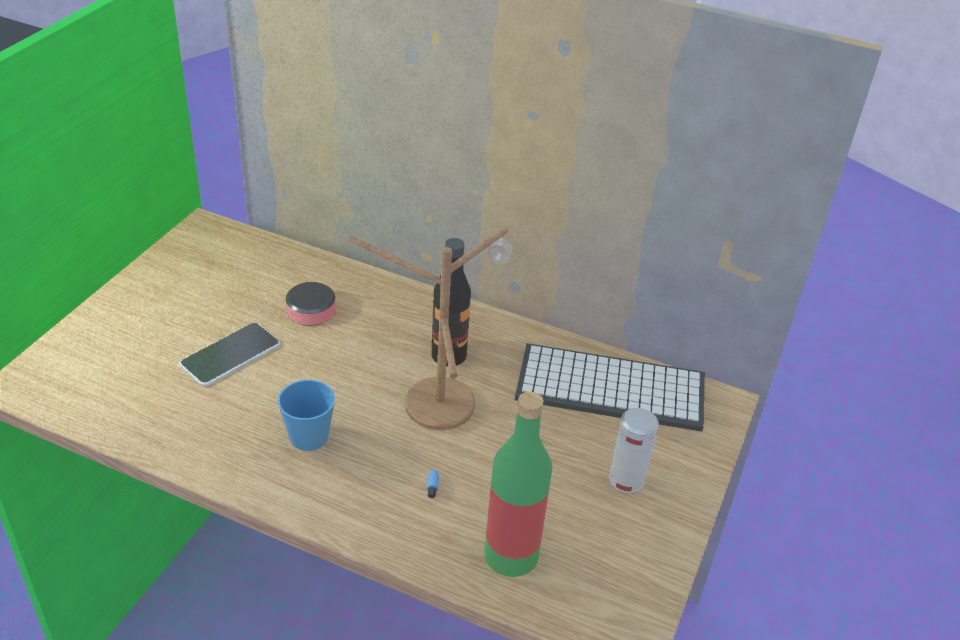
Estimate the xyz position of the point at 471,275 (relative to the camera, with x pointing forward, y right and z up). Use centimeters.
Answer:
(207.9, -1.7, 8.9)

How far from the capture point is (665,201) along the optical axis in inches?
70.52

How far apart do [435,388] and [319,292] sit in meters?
0.291

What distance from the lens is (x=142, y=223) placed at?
74.30 inches

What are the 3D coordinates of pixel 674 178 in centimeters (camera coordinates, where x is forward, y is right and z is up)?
(175.8, 32.7, 23.8)

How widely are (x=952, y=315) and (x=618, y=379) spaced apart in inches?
77.35

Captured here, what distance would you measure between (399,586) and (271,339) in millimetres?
522

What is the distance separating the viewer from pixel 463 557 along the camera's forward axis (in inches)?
56.78

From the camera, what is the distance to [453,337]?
169.1cm

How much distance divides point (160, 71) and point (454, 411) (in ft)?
2.571

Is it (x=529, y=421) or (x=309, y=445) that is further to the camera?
(x=309, y=445)

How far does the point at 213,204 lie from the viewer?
11.342 ft

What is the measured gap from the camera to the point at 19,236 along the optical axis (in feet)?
5.285

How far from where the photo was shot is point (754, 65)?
158.5 cm

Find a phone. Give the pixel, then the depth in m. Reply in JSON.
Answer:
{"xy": [229, 354], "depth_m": 1.712}

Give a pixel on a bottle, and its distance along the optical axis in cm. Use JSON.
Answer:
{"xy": [519, 494], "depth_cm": 131.1}

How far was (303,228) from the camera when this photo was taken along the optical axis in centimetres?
220.1

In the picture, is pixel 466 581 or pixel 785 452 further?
pixel 785 452

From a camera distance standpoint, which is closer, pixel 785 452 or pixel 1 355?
pixel 1 355
